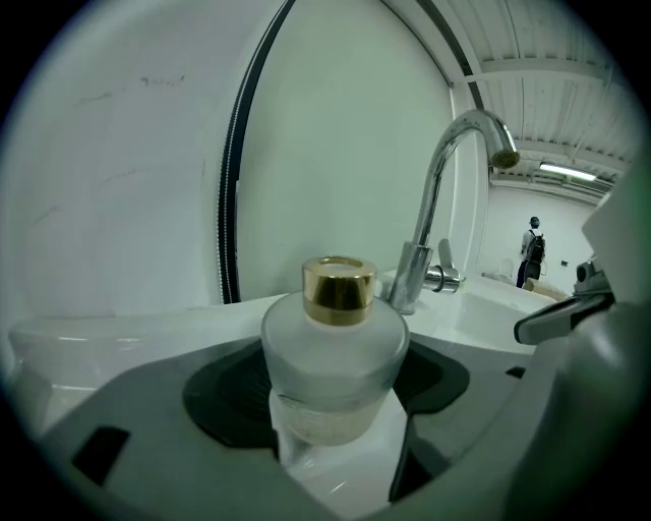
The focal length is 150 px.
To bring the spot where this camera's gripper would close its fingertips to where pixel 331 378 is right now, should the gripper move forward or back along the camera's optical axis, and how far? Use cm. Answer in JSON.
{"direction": "back", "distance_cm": 5.3}

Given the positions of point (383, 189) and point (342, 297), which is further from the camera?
point (383, 189)

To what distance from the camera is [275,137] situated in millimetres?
230

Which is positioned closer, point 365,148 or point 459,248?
point 365,148

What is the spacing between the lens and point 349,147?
329 millimetres

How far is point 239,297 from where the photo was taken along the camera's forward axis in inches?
10.41

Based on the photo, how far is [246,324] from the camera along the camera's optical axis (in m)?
0.125

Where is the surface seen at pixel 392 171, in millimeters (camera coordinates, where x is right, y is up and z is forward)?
(216, 296, 448)

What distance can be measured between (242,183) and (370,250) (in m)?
0.376

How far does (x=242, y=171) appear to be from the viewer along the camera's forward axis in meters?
0.217

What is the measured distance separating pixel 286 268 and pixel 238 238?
11.0cm

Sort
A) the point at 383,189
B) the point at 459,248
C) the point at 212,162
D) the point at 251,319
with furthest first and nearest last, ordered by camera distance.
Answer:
the point at 459,248, the point at 383,189, the point at 212,162, the point at 251,319

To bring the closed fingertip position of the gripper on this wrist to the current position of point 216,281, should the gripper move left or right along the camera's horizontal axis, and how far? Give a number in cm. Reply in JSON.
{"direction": "left", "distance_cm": 20.8}

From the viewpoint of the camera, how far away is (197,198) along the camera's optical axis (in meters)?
0.190

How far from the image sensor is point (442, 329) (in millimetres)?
223

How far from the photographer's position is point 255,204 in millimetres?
245

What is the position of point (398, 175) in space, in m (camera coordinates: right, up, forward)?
(0.250, 0.299, 0.473)

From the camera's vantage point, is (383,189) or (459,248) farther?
(459,248)

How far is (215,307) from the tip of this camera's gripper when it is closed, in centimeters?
11.9

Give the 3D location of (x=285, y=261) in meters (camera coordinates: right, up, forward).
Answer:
(-0.085, -0.002, 0.303)

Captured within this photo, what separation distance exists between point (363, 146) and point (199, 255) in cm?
45.6

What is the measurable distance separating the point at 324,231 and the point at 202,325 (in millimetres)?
288

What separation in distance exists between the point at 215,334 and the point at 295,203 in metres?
0.255

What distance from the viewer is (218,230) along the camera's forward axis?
0.744 ft

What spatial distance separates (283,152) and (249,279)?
24.7cm

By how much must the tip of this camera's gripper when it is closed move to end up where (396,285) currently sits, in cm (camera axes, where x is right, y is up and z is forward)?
(9.5, 1.6, 10.6)

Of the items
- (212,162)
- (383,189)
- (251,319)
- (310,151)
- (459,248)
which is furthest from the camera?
(459,248)
